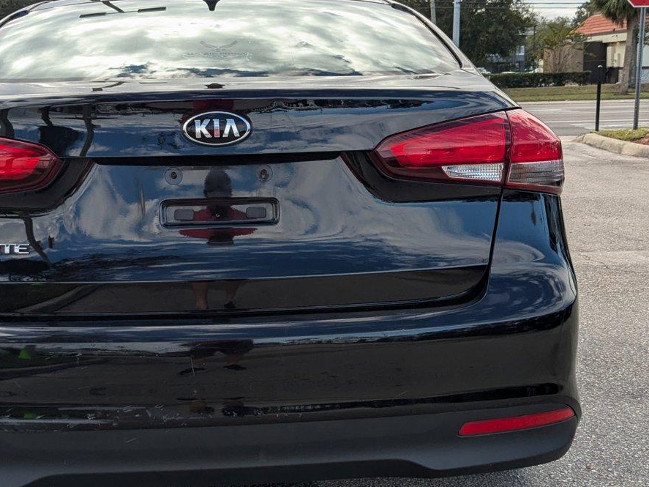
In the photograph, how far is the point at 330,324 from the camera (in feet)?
6.85

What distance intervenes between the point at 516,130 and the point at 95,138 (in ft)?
3.39

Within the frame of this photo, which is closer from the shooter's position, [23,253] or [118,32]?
[23,253]

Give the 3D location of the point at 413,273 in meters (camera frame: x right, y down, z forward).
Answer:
(0.21, 0.07, 2.14)

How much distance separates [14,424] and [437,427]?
994 mm

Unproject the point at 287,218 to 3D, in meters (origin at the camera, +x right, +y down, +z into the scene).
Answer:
(-0.09, -0.06, 2.11)

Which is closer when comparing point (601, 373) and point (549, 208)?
point (549, 208)

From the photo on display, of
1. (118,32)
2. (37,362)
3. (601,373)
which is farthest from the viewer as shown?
(601,373)

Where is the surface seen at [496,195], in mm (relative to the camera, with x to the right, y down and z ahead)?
(420, -118, 2237)

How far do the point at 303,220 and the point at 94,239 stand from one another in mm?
486

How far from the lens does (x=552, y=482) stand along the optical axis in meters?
3.06

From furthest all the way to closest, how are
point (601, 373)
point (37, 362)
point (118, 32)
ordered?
1. point (601, 373)
2. point (118, 32)
3. point (37, 362)

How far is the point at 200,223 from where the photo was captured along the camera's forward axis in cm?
208

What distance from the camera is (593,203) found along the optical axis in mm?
8972

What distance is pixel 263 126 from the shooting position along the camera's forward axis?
2.10 metres

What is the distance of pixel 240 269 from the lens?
2.07 metres

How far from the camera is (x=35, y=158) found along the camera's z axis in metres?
2.06

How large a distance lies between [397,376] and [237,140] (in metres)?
0.66

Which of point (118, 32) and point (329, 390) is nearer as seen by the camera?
point (329, 390)

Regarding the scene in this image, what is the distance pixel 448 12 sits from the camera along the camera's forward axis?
64.2 m

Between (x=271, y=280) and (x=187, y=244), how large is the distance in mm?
211

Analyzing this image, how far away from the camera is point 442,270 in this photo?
7.09 feet

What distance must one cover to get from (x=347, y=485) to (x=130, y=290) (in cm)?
134
